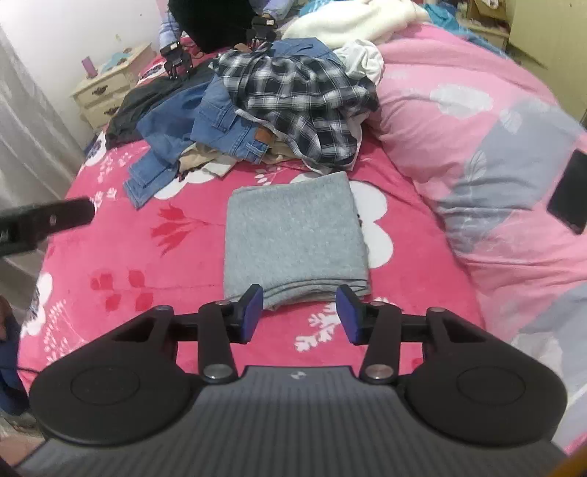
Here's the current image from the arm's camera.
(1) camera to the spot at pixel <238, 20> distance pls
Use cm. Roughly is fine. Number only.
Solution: 98
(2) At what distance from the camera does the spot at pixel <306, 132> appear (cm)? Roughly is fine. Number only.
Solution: 49
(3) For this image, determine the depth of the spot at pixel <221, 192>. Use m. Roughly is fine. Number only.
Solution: 0.59
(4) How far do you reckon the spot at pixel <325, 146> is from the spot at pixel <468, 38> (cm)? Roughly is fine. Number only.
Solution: 55
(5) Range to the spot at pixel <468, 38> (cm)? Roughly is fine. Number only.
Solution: 50
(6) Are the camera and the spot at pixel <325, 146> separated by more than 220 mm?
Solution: Yep.
